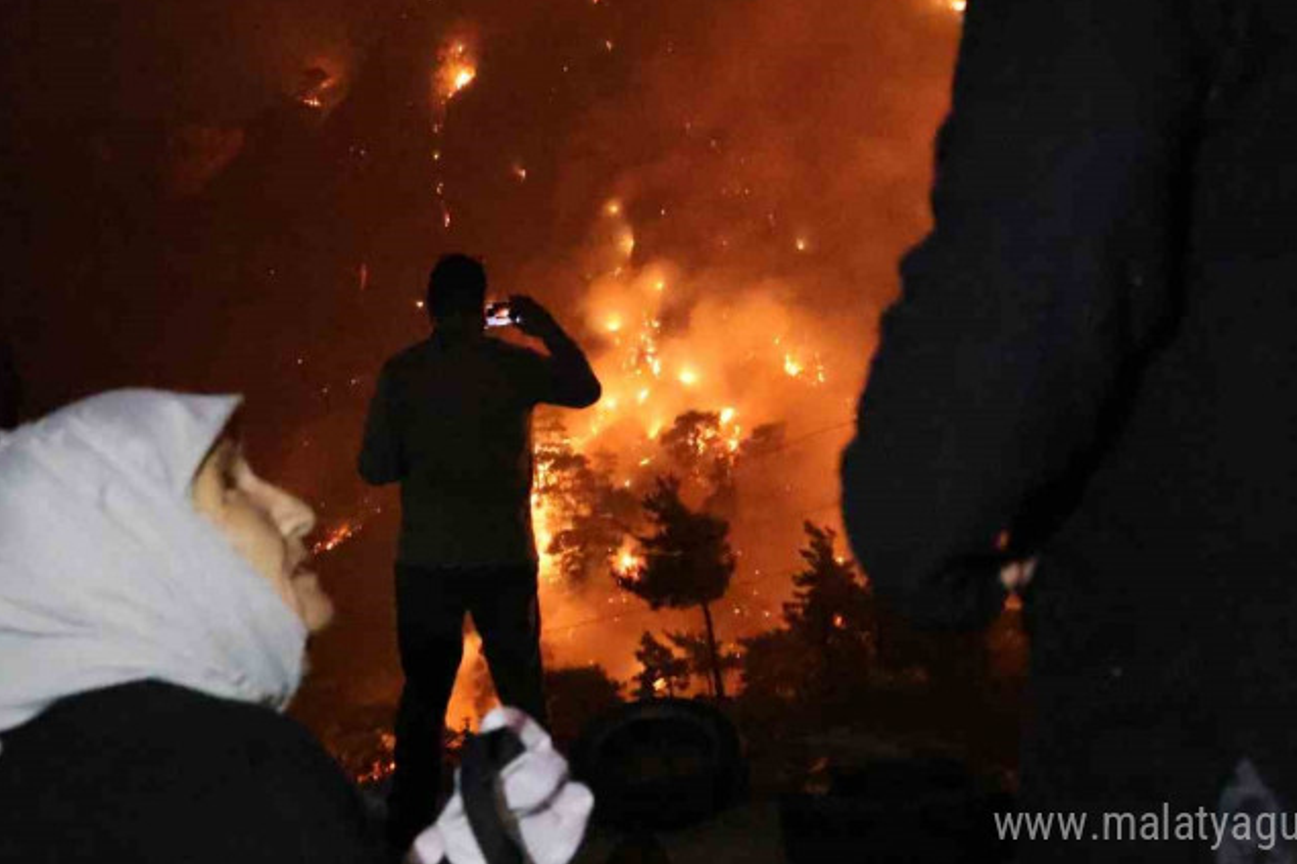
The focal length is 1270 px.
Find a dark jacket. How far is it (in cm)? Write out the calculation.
Position in the image: (466, 444)
Edges: (421, 564), (503, 342)
Apparent size = sqrt((503 - 421)**2 + (564 - 342)**2) = 237 px
True size ~ 66.5 cm
Depth = focal length * true size / apparent size = 1270 * 66.5 / 237 = 356.4 cm
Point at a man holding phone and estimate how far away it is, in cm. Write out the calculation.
Position in the image: (466, 505)
Edges: (401, 848), (483, 268)
Apparent size = sqrt((483 - 401)**2 + (848 - 268)**2) = 586 px
True size ~ 163.7 cm
Depth = focal length * true size / apparent size = 1270 * 163.7 / 586 = 354.8 cm
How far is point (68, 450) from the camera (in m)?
1.562
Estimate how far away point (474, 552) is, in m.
3.499
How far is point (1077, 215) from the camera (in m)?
1.151
